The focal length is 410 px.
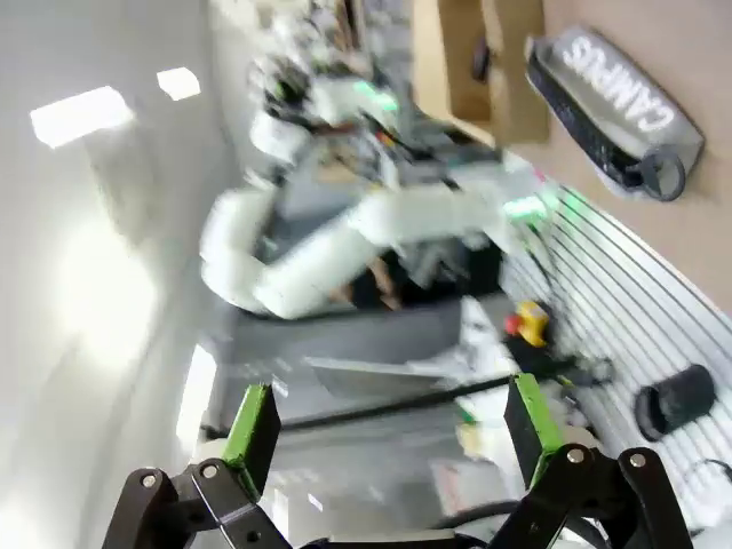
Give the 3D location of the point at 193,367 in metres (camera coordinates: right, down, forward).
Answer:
(-1.458, 0.711, 3.301)

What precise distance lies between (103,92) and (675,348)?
325.1 centimetres

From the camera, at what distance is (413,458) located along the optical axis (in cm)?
299.5

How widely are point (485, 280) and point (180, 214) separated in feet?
8.956

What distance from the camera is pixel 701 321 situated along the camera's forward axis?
0.421 m

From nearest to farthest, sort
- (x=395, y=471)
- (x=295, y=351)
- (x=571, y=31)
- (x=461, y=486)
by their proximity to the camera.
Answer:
(x=571, y=31) < (x=461, y=486) < (x=395, y=471) < (x=295, y=351)

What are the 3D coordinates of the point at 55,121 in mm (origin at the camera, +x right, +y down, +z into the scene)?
(-1760, -922, 1771)

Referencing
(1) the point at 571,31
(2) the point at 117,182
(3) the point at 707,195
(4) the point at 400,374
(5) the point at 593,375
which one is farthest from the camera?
(2) the point at 117,182

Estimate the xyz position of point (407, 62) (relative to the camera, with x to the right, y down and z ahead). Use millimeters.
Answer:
(240, -1252, 2122)

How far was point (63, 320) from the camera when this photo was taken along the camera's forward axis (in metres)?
1.762

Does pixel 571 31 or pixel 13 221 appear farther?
pixel 13 221

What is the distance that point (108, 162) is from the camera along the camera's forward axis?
236.7 cm

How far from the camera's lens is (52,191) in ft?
5.753

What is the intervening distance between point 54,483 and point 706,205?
7.535ft

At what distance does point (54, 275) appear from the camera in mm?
1733

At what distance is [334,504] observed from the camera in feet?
8.854

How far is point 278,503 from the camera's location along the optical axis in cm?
270.6

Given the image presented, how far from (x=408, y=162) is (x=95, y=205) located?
6.385 feet

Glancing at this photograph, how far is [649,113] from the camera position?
0.269 metres

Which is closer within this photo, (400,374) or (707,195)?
(707,195)

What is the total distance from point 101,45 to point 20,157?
1340 millimetres

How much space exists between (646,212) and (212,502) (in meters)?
0.430

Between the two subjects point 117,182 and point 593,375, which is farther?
point 117,182
